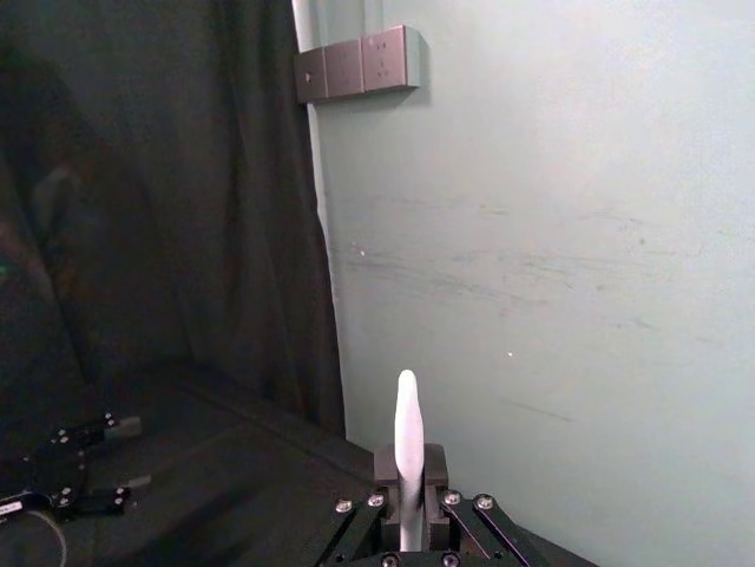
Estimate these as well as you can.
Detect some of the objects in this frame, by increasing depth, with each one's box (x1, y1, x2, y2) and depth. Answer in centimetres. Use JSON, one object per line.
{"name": "electrical wall socket", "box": [362, 26, 420, 92], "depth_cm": 74.5}
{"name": "electrical wall socket", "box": [324, 40, 365, 98], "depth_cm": 81.0}
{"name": "black curtain", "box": [0, 0, 343, 435], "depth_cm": 85.1}
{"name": "electrical wall socket", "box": [295, 48, 328, 103], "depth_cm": 86.3}

